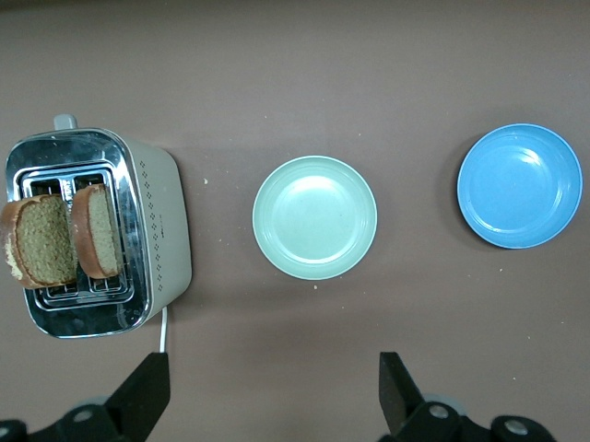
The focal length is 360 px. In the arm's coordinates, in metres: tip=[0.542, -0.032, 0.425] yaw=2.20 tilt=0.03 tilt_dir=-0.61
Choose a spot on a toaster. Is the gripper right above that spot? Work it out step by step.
Toaster: pixel (64, 160)
Going straight down, the gripper lands at: (299, 237)
Error right in the picture ≈ -0.264 m
Error up in the picture ≈ 0.116 m
Picture right, in the arm's axes = (cos(yaw), sin(yaw)) = (cos(2.20), sin(2.20)) = (-0.589, 0.808)
Picture up, in the arm's axes = (-sin(yaw), cos(yaw)) = (-0.808, -0.589)
Move = error right * picture right + error up * picture up = -0.264 * (-0.589, 0.808) + 0.116 * (-0.808, -0.589) = (0.062, -0.282) m
Goal = tip + move = (0.542, -0.032) + (0.062, -0.282) = (0.604, -0.314) m
Distance to move = sqrt(0.062^2 + (-0.282)^2) = 0.289 m
Lined up (within 0.02 m)? 0.289 >= 0.02, so no
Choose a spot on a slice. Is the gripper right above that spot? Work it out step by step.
Slice: pixel (40, 255)
Going straight down, the gripper lands at: (299, 237)
Error right in the picture ≈ -0.284 m
Error up in the picture ≈ 0.010 m (measured parallel to the ground, though from here the point appears below the landing spot)
Picture right, in the arm's axes = (cos(yaw), sin(yaw)) = (cos(2.20), sin(2.20)) = (-0.589, 0.808)
Picture up, in the arm's axes = (-sin(yaw), cos(yaw)) = (-0.808, -0.589)
Move = error right * picture right + error up * picture up = -0.284 * (-0.589, 0.808) + 0.010 * (-0.808, -0.589) = (0.159, -0.235) m
Goal = tip + move = (0.542, -0.032) + (0.159, -0.235) = (0.701, -0.267) m
Distance to move = sqrt(0.159^2 + (-0.235)^2) = 0.284 m
Lined up (within 0.02 m)? 0.284 >= 0.02, so no
